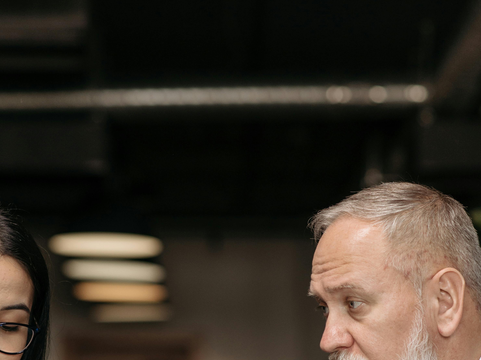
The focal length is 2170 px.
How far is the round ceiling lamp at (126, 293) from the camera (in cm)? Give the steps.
Opposite edges: (72, 291), (167, 291)
True size: about 29.4 cm
Size in the image = 167 - 72 = 95 px
Distance from the camera = focal length * true size / size in the image = 2170 * 29.4 / 95 = 671.6 cm
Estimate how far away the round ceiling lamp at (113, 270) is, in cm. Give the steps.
Opposite edges: (62, 268), (165, 272)
True size: about 29.2 cm
Size in the image = sqrt((165 - 62)^2 + (272 - 268)^2) = 103 px
Distance from the camera = focal length * true size / size in the image = 2170 * 29.2 / 103 = 615.2 cm
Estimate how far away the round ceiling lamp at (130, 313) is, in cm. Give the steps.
Opposite edges: (90, 313), (170, 312)
True size: about 32.7 cm
Size in the image = sqrt((170 - 90)^2 + (313 - 312)^2) = 80 px
Distance from the camera = focal length * true size / size in the image = 2170 * 32.7 / 80 = 887.0 cm
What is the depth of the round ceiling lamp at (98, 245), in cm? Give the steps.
Opposite edges: (48, 243), (162, 246)
True size: about 29.0 cm
Size in the image = sqrt((162 - 48)^2 + (246 - 243)^2) = 114 px
Distance from the camera = focal length * true size / size in the image = 2170 * 29.0 / 114 = 552.0 cm
